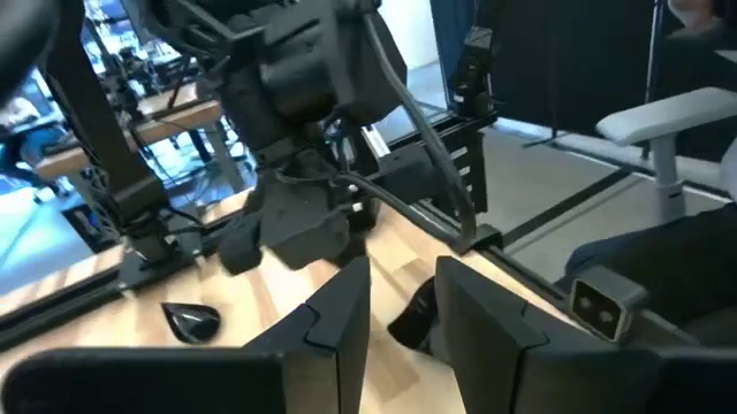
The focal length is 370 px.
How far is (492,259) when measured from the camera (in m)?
0.420

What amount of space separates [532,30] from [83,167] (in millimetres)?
2365

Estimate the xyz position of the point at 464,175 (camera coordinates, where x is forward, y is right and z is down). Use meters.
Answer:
(0.731, 0.183, -0.070)

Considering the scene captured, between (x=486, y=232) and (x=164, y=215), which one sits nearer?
(x=486, y=232)

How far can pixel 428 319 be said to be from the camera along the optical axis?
0.360 meters

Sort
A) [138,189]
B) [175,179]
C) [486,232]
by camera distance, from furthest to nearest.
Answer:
[175,179] → [138,189] → [486,232]

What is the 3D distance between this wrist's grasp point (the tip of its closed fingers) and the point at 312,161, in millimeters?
166

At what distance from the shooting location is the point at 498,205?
191.8cm

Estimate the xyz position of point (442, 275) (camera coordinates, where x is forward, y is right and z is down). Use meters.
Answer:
(0.098, 0.019, 0.017)

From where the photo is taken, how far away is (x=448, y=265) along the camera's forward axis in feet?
0.326

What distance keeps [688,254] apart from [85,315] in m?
0.962

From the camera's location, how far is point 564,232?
5.326ft

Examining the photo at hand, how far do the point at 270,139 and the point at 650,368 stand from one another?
9.72 inches

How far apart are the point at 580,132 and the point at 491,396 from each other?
97.72 inches

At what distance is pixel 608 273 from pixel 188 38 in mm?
342

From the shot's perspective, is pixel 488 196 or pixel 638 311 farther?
pixel 488 196

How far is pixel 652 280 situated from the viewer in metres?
0.631

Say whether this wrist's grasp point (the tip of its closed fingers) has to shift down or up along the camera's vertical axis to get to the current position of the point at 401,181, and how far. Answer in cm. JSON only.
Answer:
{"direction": "up", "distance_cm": 4.1}

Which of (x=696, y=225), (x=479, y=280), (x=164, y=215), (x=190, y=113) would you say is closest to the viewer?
(x=479, y=280)

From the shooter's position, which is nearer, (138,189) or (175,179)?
(138,189)

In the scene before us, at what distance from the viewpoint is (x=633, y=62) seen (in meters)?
1.761

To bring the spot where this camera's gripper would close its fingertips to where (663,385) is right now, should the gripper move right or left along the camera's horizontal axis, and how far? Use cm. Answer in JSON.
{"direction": "right", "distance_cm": 1.8}

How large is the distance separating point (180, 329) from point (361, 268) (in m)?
0.417

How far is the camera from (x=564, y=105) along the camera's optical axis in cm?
218.5

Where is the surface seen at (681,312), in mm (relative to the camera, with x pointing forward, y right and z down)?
(584, 492, 161)

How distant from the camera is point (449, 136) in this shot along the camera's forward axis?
686 mm

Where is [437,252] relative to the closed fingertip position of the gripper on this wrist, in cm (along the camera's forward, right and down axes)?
(34.4, 7.0, 3.1)
